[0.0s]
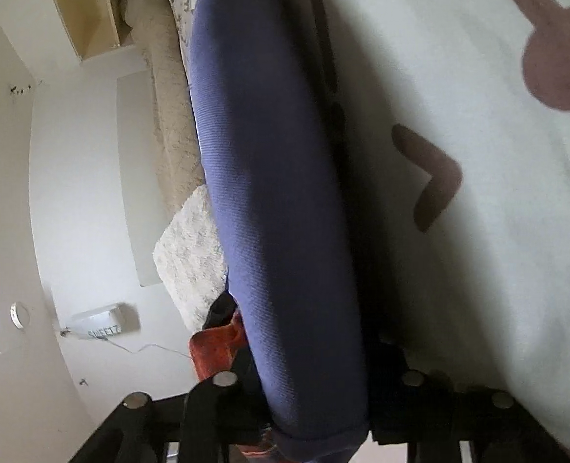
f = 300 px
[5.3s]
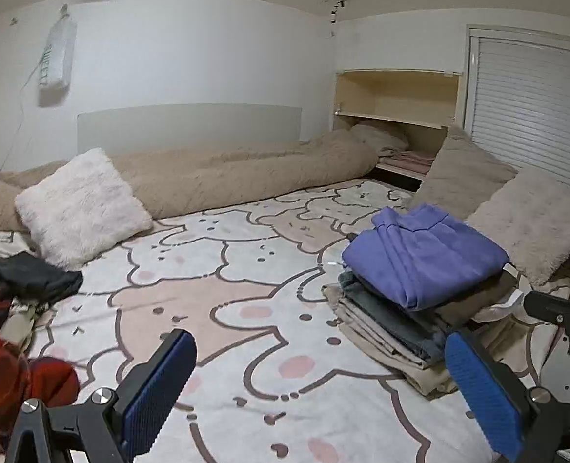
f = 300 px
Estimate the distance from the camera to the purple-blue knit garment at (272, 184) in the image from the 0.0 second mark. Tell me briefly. 7.0cm, roughly.
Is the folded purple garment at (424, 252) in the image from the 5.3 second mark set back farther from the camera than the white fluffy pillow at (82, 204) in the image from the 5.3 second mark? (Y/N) N.
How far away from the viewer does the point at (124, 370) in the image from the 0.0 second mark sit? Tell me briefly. Roughly 119.6cm.
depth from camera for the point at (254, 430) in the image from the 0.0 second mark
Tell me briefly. 6.4cm, roughly.
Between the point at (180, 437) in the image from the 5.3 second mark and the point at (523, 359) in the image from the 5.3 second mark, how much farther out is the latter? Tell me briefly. Something like 6.5cm.
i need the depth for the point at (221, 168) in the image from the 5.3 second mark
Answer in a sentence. It's roughly 118.3cm from the lens.
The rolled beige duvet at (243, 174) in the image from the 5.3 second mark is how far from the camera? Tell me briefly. Maybe 120.1cm.
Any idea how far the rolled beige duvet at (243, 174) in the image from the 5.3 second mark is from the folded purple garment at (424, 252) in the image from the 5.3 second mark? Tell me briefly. Close to 90.7cm.
